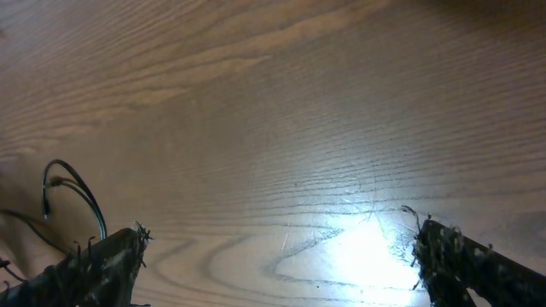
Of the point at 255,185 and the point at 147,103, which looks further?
the point at 147,103

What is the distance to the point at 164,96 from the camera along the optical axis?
32.8 cm

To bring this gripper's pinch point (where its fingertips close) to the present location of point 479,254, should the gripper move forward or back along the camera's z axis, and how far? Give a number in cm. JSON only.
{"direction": "back", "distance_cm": 2.2}

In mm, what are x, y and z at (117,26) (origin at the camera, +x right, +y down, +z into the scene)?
(-188, -154, 337)

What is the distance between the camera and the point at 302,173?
0.277 meters

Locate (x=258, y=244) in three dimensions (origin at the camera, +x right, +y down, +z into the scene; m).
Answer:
(-0.013, 0.105, 0.315)

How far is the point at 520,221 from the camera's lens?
21.2cm

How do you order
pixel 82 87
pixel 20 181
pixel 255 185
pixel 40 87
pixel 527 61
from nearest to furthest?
1. pixel 527 61
2. pixel 255 185
3. pixel 82 87
4. pixel 40 87
5. pixel 20 181

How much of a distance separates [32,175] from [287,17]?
0.513 meters

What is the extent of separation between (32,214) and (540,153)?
2.334 feet

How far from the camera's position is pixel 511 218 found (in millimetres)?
214

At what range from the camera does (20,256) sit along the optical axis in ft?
1.817

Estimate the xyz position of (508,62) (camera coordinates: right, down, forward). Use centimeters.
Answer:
(17.0, -6.4, 19.7)

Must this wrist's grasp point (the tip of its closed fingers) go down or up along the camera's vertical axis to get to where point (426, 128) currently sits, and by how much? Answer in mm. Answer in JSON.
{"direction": "up", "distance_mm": 54}

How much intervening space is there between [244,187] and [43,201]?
41.3 centimetres

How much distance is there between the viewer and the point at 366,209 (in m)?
0.258

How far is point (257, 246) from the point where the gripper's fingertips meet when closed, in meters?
0.233

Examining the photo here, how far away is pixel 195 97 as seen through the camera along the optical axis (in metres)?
0.310

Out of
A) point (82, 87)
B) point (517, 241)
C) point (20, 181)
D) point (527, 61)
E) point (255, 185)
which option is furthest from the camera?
point (20, 181)

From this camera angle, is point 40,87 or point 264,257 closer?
point 264,257

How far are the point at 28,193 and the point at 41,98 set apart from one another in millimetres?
190

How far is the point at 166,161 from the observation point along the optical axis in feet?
1.136

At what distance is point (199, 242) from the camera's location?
0.351 meters

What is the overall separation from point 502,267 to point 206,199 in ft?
0.980

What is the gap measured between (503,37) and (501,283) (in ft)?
0.680

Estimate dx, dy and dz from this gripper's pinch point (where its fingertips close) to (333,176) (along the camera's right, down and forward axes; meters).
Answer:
(0.060, -0.011, 0.170)

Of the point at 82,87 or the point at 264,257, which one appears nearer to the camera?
the point at 264,257
